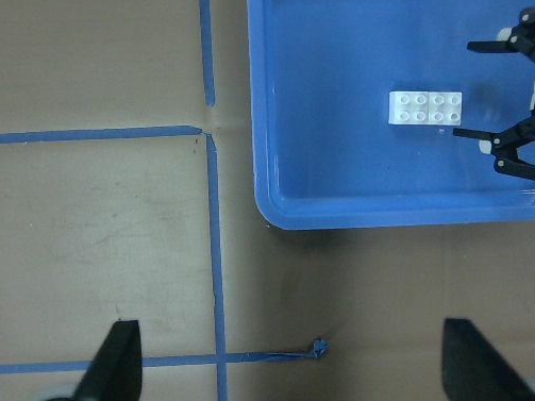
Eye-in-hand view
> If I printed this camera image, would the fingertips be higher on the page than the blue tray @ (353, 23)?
No.
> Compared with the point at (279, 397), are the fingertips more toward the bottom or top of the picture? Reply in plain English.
The fingertips are nearer the top of the picture than the point at (279, 397).
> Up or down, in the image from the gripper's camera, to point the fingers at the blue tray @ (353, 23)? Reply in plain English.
Up, in its own frame.
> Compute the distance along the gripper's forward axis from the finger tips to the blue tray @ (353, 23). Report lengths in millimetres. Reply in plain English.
Roughly 348 millimetres.
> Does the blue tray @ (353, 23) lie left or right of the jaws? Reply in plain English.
That's right.
